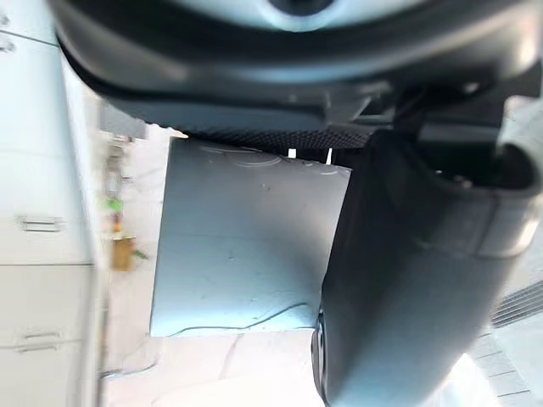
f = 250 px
### From the camera, how far is the pale slab at 245,238? Roughly is fine.
Approximately 8cm

### From the camera, how far is the surface at 305,134? Roughly is fine.
Approximately 7cm

### From the camera, how far is the surface at 220,151? Roughly is fine.
Approximately 8cm

### From the camera, how far is the surface at 137,25? Roughly is fine.
Approximately 4cm

### From the camera, how far is the surface at 467,30? Roughly is fine.
Approximately 4cm

